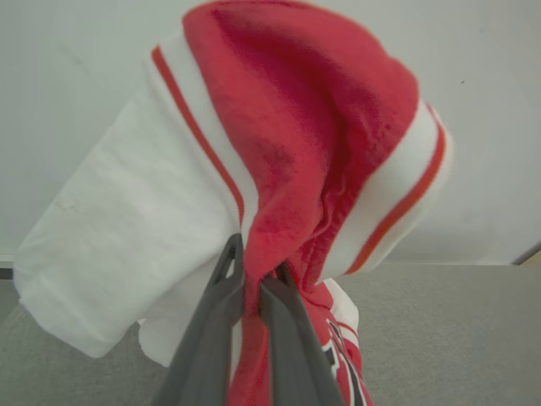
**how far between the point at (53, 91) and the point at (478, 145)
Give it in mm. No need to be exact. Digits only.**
608

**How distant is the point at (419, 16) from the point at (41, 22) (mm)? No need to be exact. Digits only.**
397

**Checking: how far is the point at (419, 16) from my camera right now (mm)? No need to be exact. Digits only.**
321

